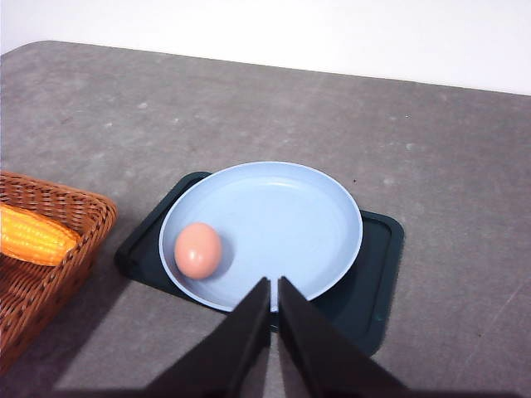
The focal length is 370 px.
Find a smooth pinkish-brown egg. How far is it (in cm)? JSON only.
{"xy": [198, 249], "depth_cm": 33.7}
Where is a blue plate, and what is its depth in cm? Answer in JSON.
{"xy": [273, 217], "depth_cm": 40.5}
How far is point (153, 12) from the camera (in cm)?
73.8
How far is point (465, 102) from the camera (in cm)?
59.1
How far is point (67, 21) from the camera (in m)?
0.825
